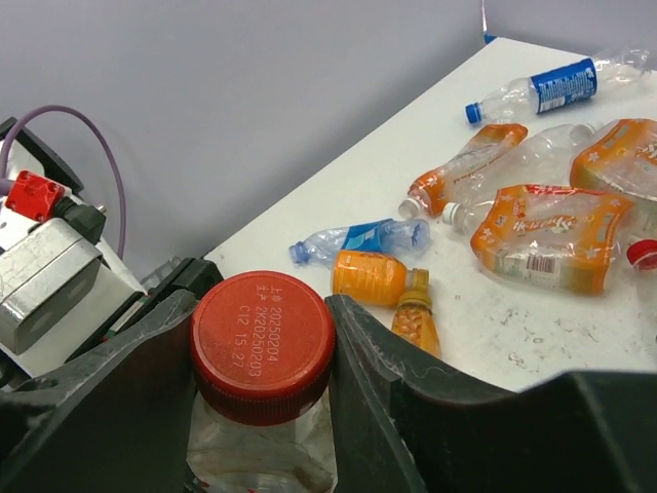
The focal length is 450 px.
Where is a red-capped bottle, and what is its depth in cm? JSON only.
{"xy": [242, 354], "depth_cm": 11.1}
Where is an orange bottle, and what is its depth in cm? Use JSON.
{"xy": [372, 277], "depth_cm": 54.8}
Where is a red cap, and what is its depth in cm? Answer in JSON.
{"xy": [263, 324], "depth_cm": 11.7}
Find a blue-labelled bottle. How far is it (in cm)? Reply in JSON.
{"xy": [390, 236], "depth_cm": 59.9}
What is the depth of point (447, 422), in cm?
4.8
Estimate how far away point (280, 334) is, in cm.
11.5
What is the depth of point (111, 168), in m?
0.68
